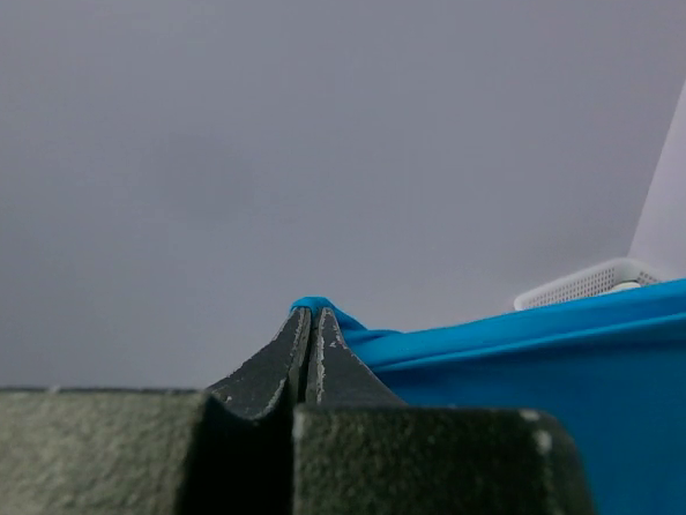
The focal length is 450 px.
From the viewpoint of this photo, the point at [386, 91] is fifty-nine centimetres away.
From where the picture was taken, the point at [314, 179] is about sixty centimetres away.
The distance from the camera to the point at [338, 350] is ten centimetres.
